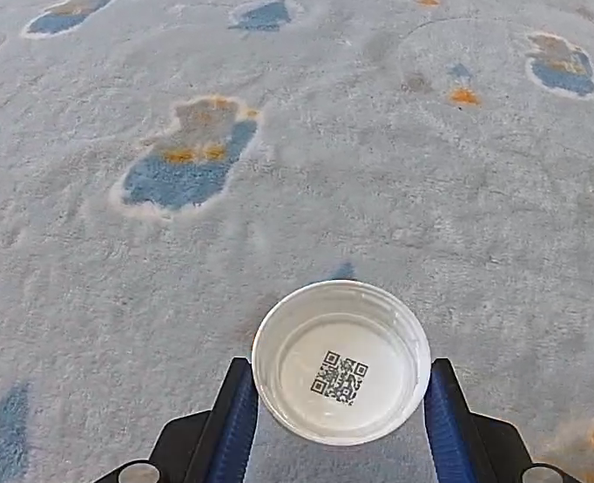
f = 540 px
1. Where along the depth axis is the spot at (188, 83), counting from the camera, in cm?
27.8 cm
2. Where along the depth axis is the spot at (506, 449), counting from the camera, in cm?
8.2 cm
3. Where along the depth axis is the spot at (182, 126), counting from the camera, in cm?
25.3 cm
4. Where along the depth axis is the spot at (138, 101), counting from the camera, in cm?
26.7 cm
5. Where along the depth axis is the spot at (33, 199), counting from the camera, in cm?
22.0 cm
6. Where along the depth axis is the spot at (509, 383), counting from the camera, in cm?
16.7 cm
